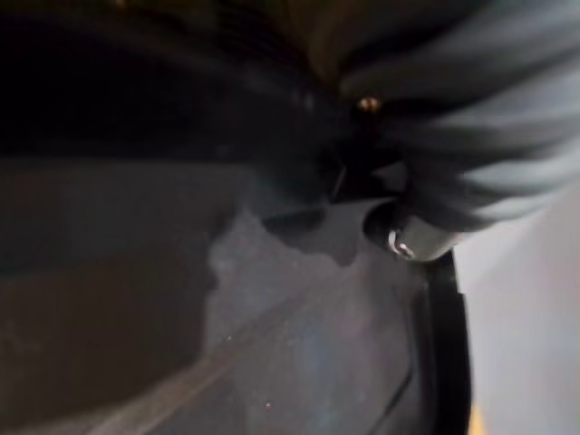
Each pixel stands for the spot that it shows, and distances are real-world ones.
The straight-line distance between pixel (298, 178) and pixel (265, 139) is 1.9 centimetres.
The straight-line distance between pixel (43, 337) and pixel (256, 224) is 6.5 centimetres.
The straight-line distance between pixel (142, 134) and pixel (133, 337) is 5.4 centimetres.
